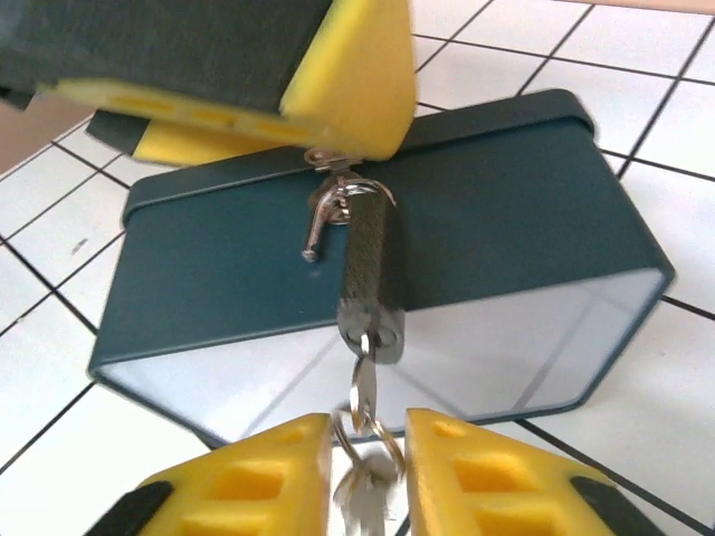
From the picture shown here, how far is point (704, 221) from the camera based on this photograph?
0.255m

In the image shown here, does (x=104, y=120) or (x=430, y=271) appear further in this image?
(x=104, y=120)

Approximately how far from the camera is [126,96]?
0.064 metres

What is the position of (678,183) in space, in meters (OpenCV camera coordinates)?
(0.202, -0.056, 0.274)

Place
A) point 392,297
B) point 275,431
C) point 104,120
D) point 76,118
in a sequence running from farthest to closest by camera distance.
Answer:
point 76,118 > point 104,120 > point 392,297 > point 275,431

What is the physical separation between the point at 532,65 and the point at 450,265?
0.339 metres

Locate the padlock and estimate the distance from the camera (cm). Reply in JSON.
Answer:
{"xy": [370, 274], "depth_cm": 9.8}

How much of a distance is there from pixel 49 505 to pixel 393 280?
243mm

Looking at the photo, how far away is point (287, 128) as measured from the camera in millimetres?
71

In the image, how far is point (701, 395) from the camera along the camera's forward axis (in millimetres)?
201

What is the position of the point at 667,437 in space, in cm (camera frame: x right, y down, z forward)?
(13.8, 7.3, 19.4)

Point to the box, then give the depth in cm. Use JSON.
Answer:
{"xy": [504, 223], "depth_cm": 12.4}

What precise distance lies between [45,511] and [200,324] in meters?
0.194

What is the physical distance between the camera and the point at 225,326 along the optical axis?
0.399ft

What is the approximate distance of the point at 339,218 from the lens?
132 millimetres

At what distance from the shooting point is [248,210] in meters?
0.145

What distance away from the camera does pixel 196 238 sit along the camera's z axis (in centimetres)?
14.3

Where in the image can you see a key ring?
[369, 447]

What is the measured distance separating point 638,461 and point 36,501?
0.982 ft

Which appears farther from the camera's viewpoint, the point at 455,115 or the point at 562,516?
the point at 455,115
